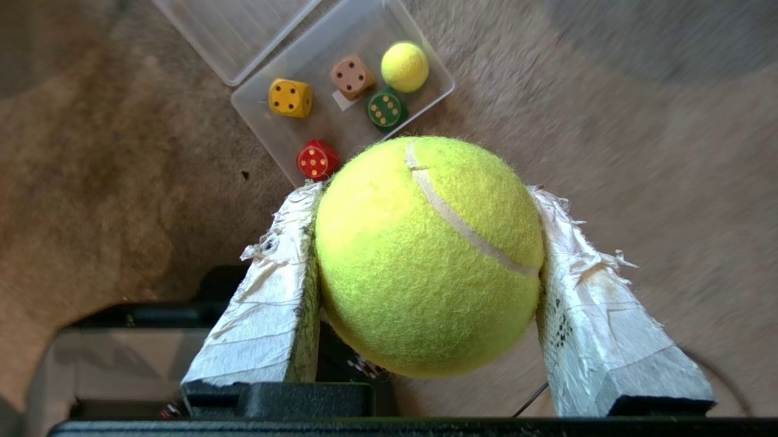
> From the camera's view, which side of the green die at (387, 113) faces away from the lid, left or right, so a sideways reach there won't hit the lid?
Right
> Which side of the lid, left or right in the camera view, faces away from the green die at (387, 113)?
Left
